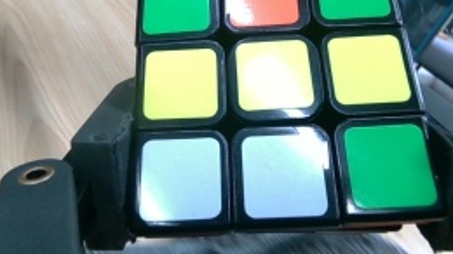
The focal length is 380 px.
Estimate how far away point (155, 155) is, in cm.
7.9
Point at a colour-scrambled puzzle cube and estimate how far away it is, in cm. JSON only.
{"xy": [281, 143], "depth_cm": 7.8}
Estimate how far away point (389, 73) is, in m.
0.082
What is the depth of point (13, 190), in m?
0.061
